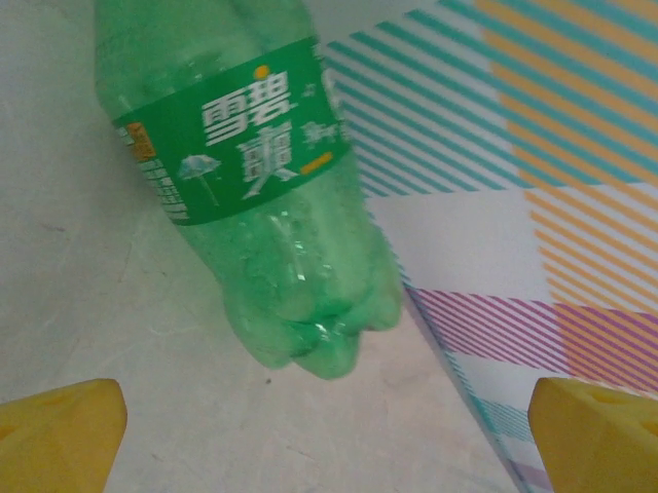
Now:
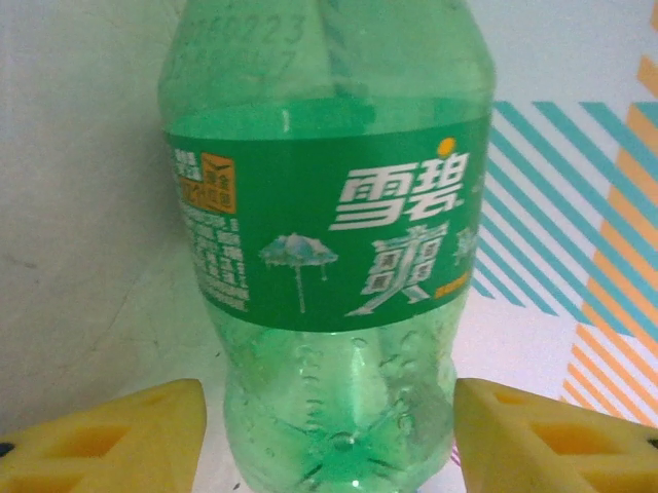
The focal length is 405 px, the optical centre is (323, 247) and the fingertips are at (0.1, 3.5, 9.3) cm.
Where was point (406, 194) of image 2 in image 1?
[245, 109]
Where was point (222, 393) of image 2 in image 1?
[220, 297]
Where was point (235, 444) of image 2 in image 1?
[234, 326]
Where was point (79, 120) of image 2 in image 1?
[63, 129]
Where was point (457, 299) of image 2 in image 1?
[328, 173]
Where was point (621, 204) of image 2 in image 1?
[507, 75]
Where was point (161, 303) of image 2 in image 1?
[158, 245]
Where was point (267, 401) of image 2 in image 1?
[233, 282]
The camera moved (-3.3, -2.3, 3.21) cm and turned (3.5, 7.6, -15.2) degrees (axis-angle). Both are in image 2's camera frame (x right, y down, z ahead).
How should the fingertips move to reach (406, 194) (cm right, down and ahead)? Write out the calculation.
Same point in image 1: (245, 109)
Lens distortion: small
Without the rotation = (245, 109) rotated by (-3.5, -7.6, 15.2) degrees = (227, 110)
Disparity in x = 227 - 406 = -179 px
Pixels from centre = 227 - 323 = -96 px
Depth = (focal length * move right - pixels from centre * move ahead) / disparity = (405 * (-3.3) - (-96) * 3.21) / (-179) = (-1336.5 - (-308.16)) / (-179) = -1028.34 / (-179) = 5.7 cm
Right of the camera = (x - centre x) * depth / focal length = (406 - 323) * 5.7 / 405 = 1.2 cm
Down from the camera = (y - centre y) * depth / focal length = (194 - 247) * 5.7 / 405 = -0.7 cm
Offset = (right, down, depth) - fingertips = (1.2, -0.7, 5.7) - (0.1, 3.5, 9.3) = (1.1, -4.2, -3.6) cm
Between the fingers? no
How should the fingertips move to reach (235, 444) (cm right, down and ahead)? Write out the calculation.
Same point in image 1: (234, 326)
Lens distortion: small
Without the rotation = (234, 326) rotated by (-3.5, -7.6, 15.2) degrees = (152, 321)
Disparity in y = 321 - 444 = -123 px
Pixels from centre = 321 - 247 = 74 px
Depth = (focal length * move down - pixels from centre * move ahead) / disparity = (405 * (-2.3) - 74 * 3.21) / (-123) = (-931.5 - 237.54) / (-123) = -1169.04 / (-123) = 9.5 cm
Right of the camera = (x - centre x) * depth / focal length = (235 - 323) * 9.5 / 405 = -2.1 cm
Down from the camera = (y - centre y) * depth / focal length = (444 - 247) * 9.5 / 405 = 4.6 cm
Offset = (right, down, depth) - fingertips = (-2.1, 4.6, 9.5) - (0.1, 3.5, 9.3) = (-2.2, 1.1, 0.2) cm
Between the fingers? maybe
